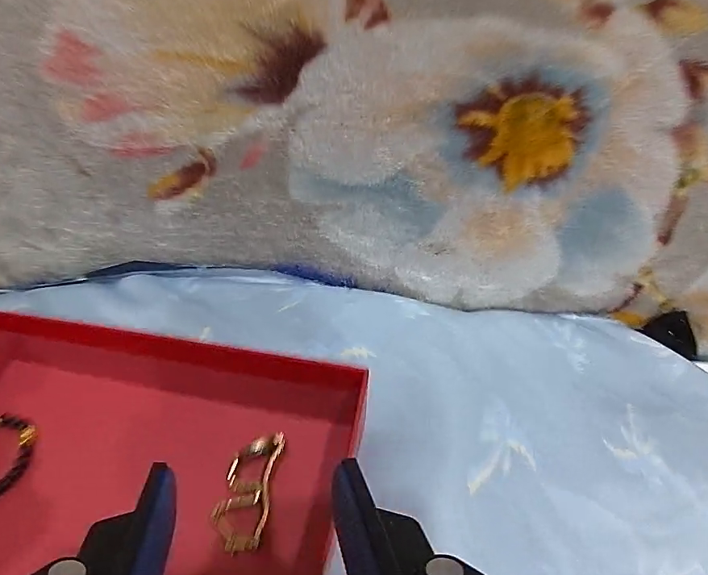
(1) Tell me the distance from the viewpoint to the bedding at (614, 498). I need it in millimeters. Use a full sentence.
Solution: From the lens, the bedding at (614, 498) is about 220 mm away.
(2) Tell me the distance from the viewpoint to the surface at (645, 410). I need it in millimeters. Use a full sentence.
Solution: From the lens, the surface at (645, 410) is about 258 mm away.
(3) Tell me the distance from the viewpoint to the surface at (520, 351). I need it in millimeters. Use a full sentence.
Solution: From the lens, the surface at (520, 351) is about 295 mm away.
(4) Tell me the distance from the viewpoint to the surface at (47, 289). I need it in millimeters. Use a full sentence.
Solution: From the lens, the surface at (47, 289) is about 351 mm away.
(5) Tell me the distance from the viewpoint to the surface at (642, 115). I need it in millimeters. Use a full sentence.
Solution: From the lens, the surface at (642, 115) is about 212 mm away.
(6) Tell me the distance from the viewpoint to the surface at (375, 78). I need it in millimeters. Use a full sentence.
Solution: From the lens, the surface at (375, 78) is about 229 mm away.
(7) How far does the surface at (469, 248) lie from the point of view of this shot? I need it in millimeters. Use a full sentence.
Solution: Measured from the camera, the surface at (469, 248) is 300 mm away.
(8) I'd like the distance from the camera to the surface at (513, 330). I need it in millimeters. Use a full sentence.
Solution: From the viewpoint of this photo, the surface at (513, 330) is 309 mm away.
